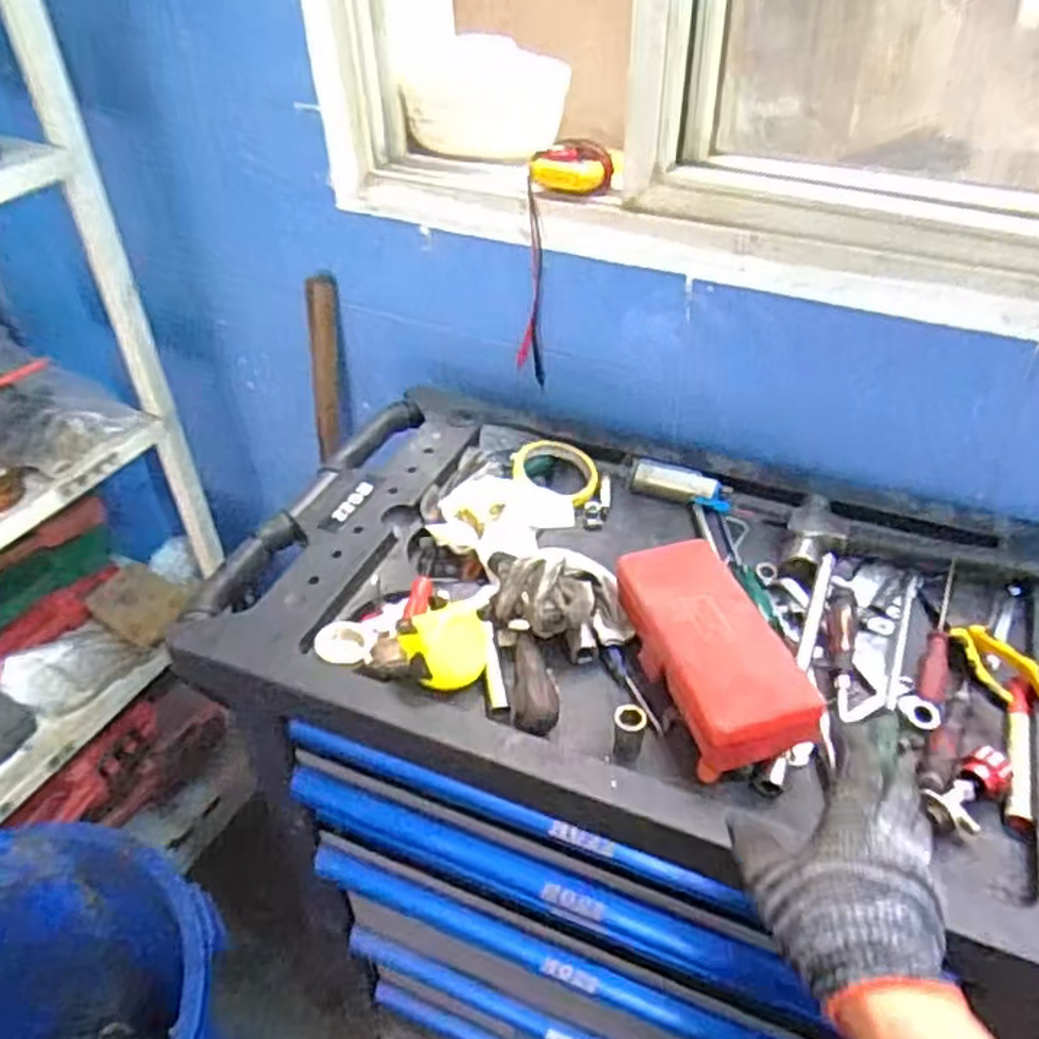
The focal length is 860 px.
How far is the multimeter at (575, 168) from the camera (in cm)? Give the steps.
Edges: (528, 168), (620, 168)
Physical size ≈ 10.3 cm
Apparent size = 620 − 528 = 92 px
Depth = focal length × physical size ÷ apparent size = 860 × 10.3 ÷ 92 = 96.3 cm
